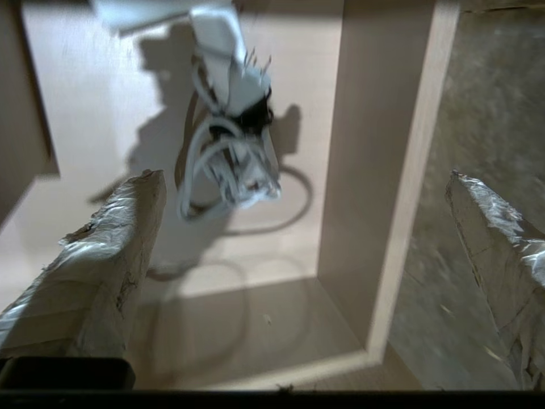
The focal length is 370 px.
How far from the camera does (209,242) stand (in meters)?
0.37

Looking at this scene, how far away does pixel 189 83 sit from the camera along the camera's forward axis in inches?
12.13

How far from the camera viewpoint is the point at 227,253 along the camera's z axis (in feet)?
1.26

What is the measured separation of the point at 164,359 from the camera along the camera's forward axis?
0.33m

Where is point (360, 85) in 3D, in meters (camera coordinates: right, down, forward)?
(0.073, -0.098, 0.301)

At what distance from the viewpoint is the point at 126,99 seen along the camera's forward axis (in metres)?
0.29

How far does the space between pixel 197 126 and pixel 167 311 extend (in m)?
0.18

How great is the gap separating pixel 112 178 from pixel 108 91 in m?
0.07

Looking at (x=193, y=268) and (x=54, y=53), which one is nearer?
(x=54, y=53)

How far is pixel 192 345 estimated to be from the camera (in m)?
0.34

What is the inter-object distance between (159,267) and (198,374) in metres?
0.12

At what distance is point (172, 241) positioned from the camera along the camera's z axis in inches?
14.34

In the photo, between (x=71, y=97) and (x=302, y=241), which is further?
(x=302, y=241)

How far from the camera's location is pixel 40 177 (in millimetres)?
302

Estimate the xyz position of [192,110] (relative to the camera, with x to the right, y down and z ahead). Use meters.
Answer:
(-0.069, -0.081, 0.319)

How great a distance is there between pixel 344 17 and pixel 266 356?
30.1 centimetres

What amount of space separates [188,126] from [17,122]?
4.88 inches

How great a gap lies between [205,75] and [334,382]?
28.9 centimetres

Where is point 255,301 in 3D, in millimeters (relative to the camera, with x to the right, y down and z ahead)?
(-17, 102, 385)

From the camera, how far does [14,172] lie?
0.24 metres
